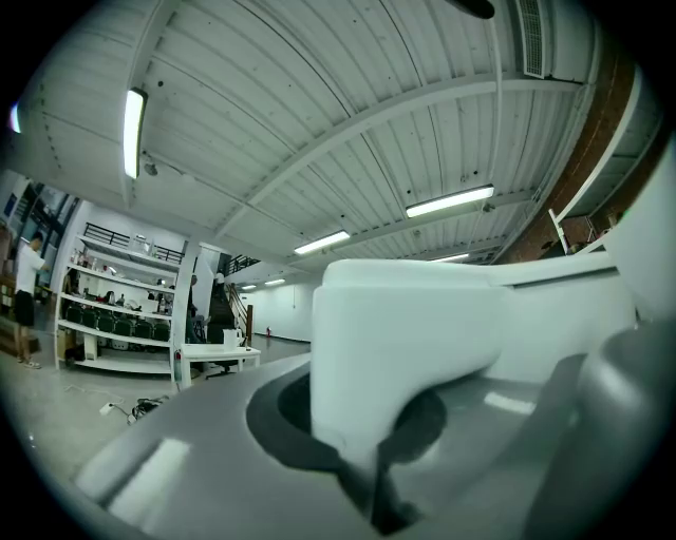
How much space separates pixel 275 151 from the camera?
146.1cm

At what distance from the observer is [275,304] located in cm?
543.2

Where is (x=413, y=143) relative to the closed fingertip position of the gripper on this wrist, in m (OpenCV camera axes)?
(0.794, -1.462, 1.277)

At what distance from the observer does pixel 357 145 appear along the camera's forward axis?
1455 mm

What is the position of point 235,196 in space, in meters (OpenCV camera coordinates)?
(-1.604, -1.150, 2.048)

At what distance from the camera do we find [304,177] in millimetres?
1882

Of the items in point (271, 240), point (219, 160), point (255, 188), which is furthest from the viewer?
point (271, 240)

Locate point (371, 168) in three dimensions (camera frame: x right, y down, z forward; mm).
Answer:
(380, -1283, 1752)

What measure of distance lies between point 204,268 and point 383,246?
226.96 inches

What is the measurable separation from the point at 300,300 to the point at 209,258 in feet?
15.80

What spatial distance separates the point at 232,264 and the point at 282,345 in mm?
3793

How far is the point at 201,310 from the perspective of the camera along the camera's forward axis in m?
3.96

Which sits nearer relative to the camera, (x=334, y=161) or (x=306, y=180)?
(x=334, y=161)

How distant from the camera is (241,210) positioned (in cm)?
211.1

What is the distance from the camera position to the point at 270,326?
534.6cm

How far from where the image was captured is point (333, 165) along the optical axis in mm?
1714

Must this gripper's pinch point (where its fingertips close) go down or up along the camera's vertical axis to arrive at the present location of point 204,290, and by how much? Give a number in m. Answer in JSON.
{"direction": "down", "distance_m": 0.538}

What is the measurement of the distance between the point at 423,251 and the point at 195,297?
724.0cm

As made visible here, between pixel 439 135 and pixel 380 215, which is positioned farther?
pixel 380 215

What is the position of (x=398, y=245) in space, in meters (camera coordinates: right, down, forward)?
(1.472, -0.676, 3.873)

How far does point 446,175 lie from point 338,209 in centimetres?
169.1

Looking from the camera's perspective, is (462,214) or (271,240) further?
(271,240)

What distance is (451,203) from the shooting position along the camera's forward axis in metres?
1.73

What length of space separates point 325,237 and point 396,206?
1.29m

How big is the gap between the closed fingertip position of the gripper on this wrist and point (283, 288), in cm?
572.0

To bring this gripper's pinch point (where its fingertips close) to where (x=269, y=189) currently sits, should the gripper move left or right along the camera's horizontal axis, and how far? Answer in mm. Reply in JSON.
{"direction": "left", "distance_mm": 888}

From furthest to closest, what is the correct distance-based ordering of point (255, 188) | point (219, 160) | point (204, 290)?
point (204, 290) → point (255, 188) → point (219, 160)
